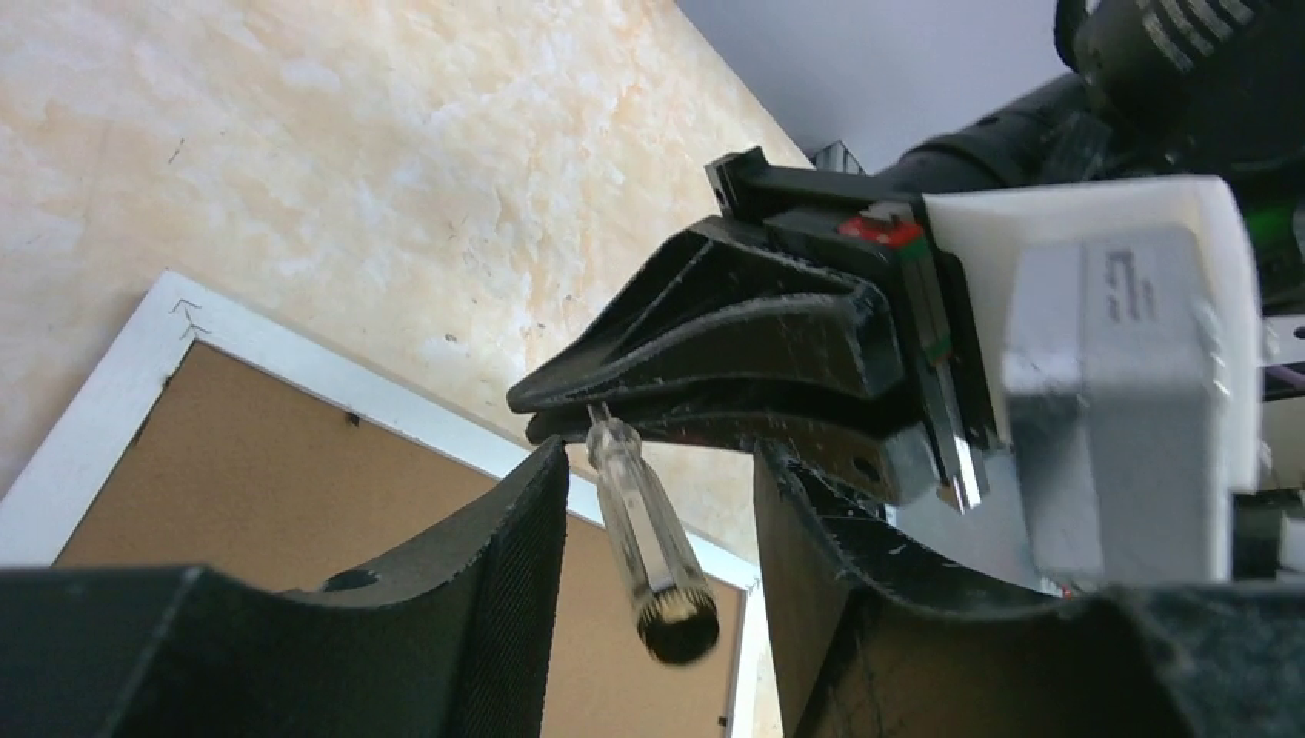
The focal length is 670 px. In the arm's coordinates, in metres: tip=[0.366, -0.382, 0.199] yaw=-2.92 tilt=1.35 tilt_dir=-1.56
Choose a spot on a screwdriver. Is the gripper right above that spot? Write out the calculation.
Screwdriver: pixel (647, 538)
Where the gripper would land: (663, 455)
Offset right in the image ≈ -0.008 m
Offset up in the image ≈ -0.020 m
Image right, in the arm's axes = (cos(yaw), sin(yaw)) = (cos(-2.92), sin(-2.92)) = (-0.976, -0.220)
Image up, in the arm's axes = (-sin(yaw), cos(yaw)) = (0.220, -0.976)
Move = offset right * image right + offset up * image up = -0.008 * (-0.976, -0.220) + (-0.020) * (0.220, -0.976) = (0.003, 0.021) m
Goal = tip + move = (0.366, -0.382) + (0.003, 0.021) = (0.369, -0.361) m
Distance to move = sqrt(0.003^2 + 0.021^2) = 0.021 m
Lined up (within 0.02 m)? 0.021 >= 0.02, so no
